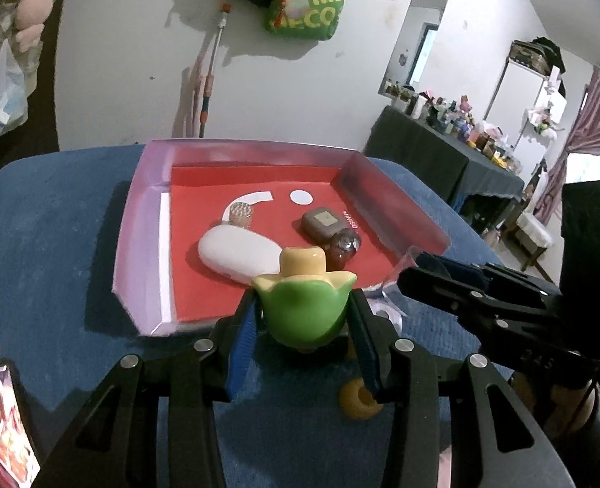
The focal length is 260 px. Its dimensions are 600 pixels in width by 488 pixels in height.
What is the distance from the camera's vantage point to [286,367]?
7.29 inches

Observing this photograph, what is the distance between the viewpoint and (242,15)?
762mm

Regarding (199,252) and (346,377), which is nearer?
(346,377)

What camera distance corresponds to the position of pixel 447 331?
0.812 feet

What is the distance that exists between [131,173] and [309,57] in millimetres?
1120

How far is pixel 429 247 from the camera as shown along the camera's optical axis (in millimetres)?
284

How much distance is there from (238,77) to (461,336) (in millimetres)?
1246

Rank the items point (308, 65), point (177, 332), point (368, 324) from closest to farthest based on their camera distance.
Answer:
point (368, 324) → point (177, 332) → point (308, 65)

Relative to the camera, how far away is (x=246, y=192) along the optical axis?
13.36 inches

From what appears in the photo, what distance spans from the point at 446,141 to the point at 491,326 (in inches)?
52.33

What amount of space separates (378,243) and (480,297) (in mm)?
222

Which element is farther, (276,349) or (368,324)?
(276,349)

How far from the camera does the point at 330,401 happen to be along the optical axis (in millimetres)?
171

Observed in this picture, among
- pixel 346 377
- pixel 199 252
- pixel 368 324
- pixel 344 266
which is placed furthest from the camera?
pixel 344 266

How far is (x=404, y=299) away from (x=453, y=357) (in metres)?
0.136

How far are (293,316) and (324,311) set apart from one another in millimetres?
13

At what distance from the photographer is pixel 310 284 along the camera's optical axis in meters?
0.103

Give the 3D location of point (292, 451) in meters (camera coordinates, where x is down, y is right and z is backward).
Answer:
(0.145, -0.006, -0.136)

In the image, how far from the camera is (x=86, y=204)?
0.240 m

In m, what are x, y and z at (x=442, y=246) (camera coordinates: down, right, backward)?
(0.004, 0.165, -0.264)

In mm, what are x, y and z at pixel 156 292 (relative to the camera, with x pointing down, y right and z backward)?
(43, -126, -198)

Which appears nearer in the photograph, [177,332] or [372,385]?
[372,385]

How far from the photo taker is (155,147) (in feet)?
0.863
